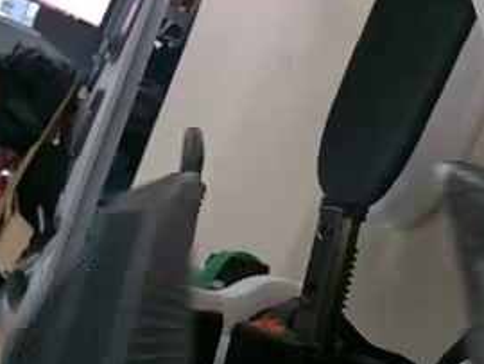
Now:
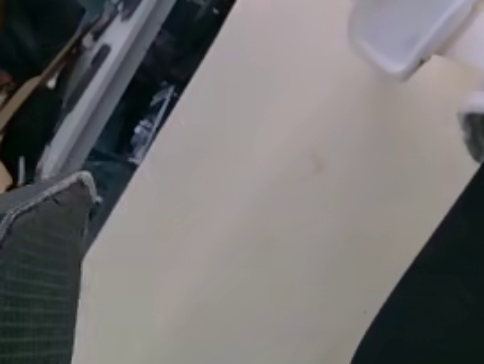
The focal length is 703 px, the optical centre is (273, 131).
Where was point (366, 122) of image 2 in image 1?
[320, 12]
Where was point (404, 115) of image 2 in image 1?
out of view
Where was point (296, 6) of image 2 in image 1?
out of view
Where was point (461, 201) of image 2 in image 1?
out of view
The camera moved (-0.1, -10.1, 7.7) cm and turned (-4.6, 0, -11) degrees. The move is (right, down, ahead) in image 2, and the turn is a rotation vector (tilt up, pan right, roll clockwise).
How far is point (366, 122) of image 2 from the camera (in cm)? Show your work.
Same point in image 1: (320, 12)
Lens distortion: small
Without the rotation = (320, 12) rotated by (4.6, 0, 11) degrees = (348, -35)
Disparity in y = -35 − 122 = -157 px
Pixels from centre = -35 − 131 = -166 px
Depth = (focal length × move down − pixels from centre × move ahead) ÷ disparity = (703 × (-10.1) − (-166) × 7.7) ÷ (-157) = (-7100.3 − (-1278.2)) ÷ (-157) = -5822.1 ÷ (-157) = 37.1 cm
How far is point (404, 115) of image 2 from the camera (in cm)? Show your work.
Same point in image 1: out of view, so can't triangulate
Estimated depth ≈ 34.3 cm
